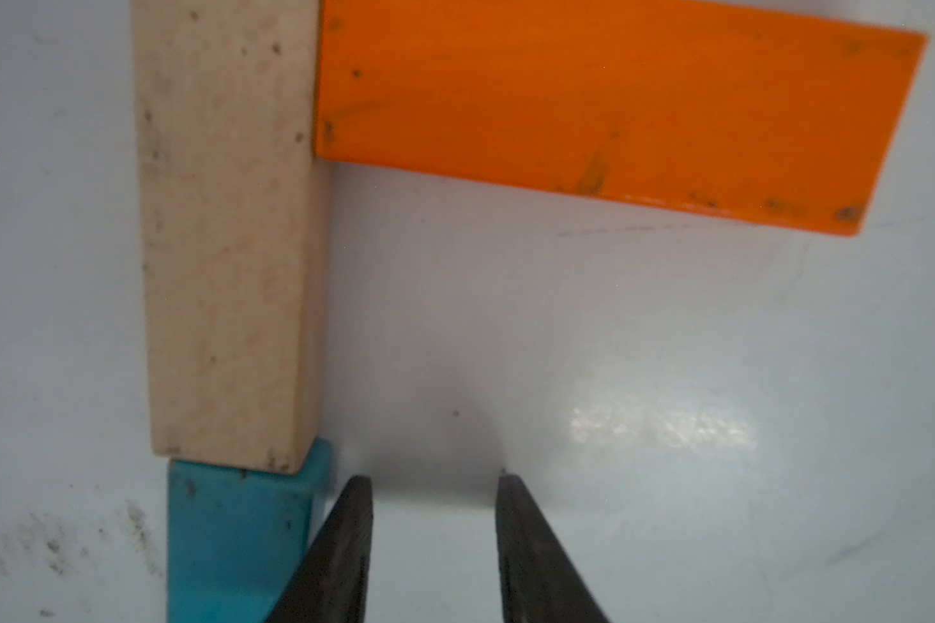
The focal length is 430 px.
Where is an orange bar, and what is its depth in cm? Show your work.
Pixel: (611, 92)
Edge pixels: (319, 51), (893, 136)
Apparent span = sqrt((893 - 319)^2 + (136 - 51)^2) = 580 px
Real span ≈ 8.9 cm
Distance from the camera = focal length * real span / apparent span = 430 * 8.9 / 580 = 6.6 cm
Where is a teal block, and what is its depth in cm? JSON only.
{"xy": [232, 555], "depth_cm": 8.8}
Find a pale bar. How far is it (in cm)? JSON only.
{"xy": [226, 185], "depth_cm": 7.1}
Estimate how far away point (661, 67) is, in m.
0.064
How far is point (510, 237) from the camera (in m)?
0.085
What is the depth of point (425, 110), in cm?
6.7
